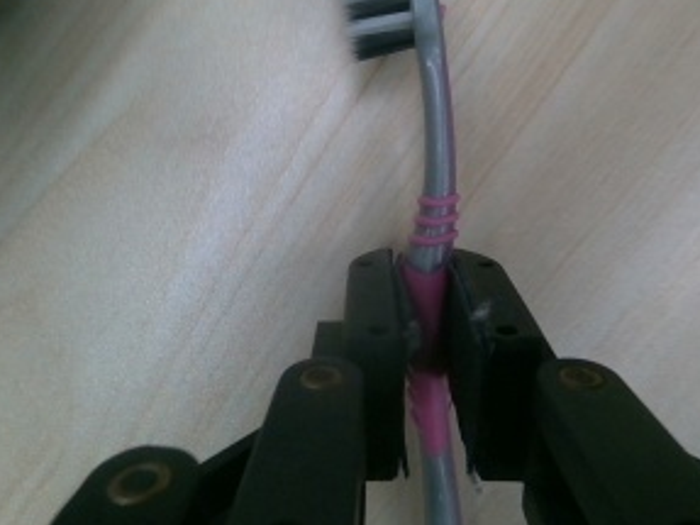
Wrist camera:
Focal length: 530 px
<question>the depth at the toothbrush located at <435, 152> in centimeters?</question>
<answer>8.9 centimetres</answer>
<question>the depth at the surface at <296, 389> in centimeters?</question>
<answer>7.0 centimetres</answer>
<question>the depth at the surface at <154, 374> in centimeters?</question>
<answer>11.8 centimetres</answer>
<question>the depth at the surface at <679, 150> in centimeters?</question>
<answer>11.5 centimetres</answer>
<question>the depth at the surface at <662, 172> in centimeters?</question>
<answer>11.6 centimetres</answer>
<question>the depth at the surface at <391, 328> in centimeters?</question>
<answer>7.8 centimetres</answer>
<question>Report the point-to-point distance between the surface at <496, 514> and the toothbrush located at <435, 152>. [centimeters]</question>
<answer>8.4 centimetres</answer>
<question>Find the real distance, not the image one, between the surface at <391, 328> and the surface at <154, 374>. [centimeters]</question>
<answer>6.5 centimetres</answer>
